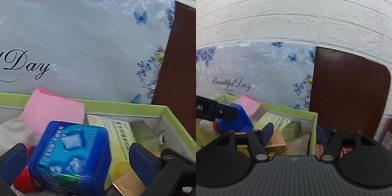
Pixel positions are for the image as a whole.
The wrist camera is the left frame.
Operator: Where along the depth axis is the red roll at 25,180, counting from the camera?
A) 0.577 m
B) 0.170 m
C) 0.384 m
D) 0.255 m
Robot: B)
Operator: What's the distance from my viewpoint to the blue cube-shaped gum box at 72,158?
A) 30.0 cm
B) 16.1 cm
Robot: B)
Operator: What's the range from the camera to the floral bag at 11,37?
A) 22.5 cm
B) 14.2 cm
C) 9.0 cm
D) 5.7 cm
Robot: A)
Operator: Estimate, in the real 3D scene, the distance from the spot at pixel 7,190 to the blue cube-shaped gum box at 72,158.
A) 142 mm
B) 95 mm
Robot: B)
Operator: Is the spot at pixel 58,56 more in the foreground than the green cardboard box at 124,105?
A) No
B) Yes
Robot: B)
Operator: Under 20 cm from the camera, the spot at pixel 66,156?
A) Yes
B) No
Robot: A)
